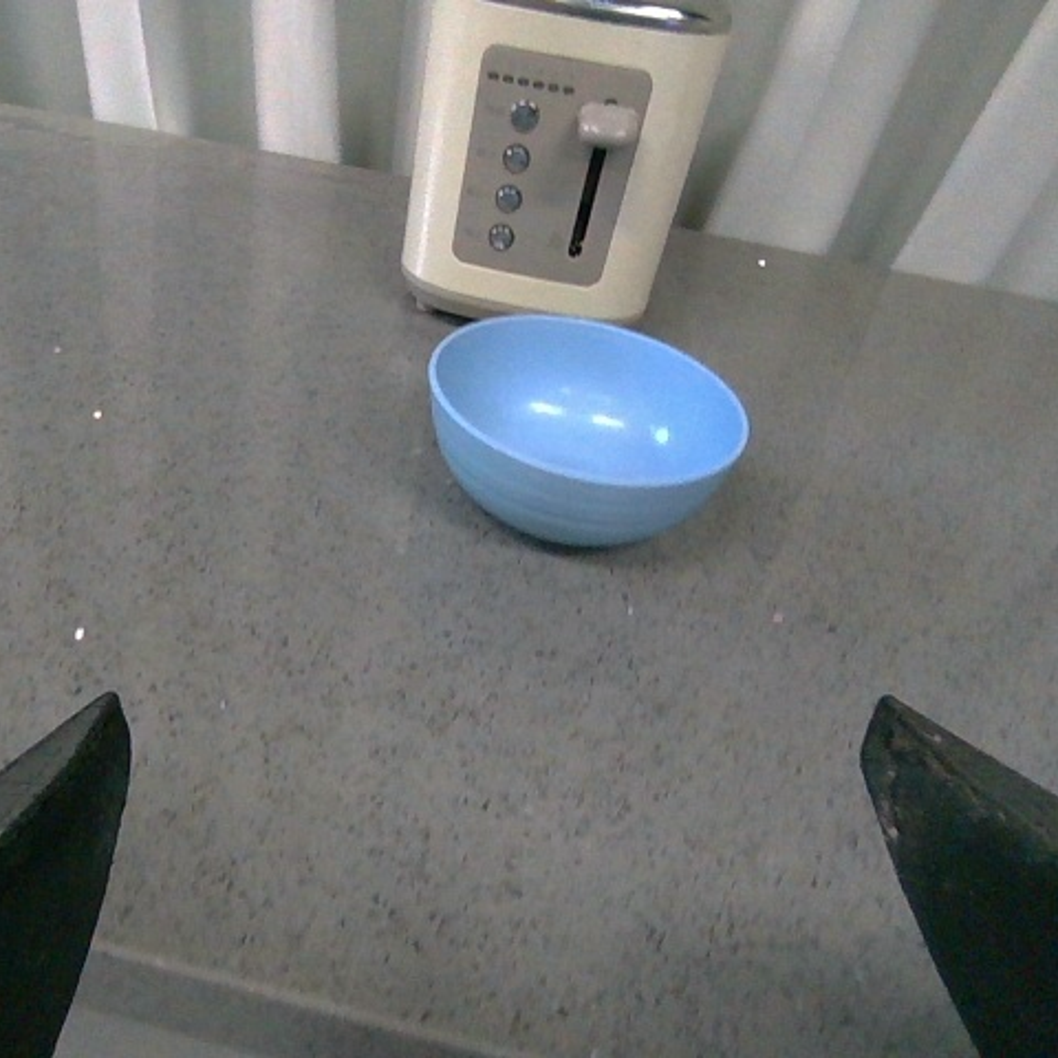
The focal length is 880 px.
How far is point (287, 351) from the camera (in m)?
0.489
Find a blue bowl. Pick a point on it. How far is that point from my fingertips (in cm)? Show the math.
Where the fingertips would meet: pixel (482, 727), depth ≈ 10.2 cm
Blue bowl: pixel (585, 430), depth ≈ 42.5 cm
Ahead = object depth - fingertip depth = 42.5 - 10.2 = 32.3 cm
Right of the fingertips ≈ 7.8 cm
Down from the fingertips ≈ -7.5 cm
Total distance = √(ahead² + right² + down²) = √(32.3² + 7.8² + (-7.5)²) = 34.1 cm
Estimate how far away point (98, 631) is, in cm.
30.9
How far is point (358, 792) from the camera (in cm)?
27.0
